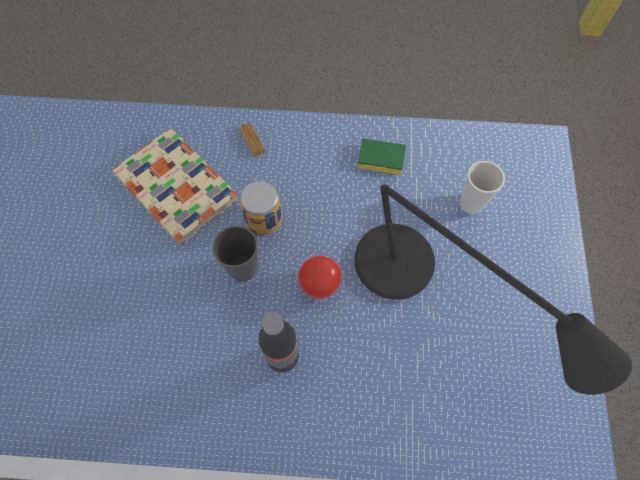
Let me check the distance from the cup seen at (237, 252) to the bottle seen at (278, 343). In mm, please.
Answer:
approx. 278 mm
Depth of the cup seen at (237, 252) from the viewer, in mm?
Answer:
approx. 1054 mm
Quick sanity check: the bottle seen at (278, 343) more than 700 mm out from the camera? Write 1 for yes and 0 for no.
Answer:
1
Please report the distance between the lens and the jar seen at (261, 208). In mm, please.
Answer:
approx. 1008 mm
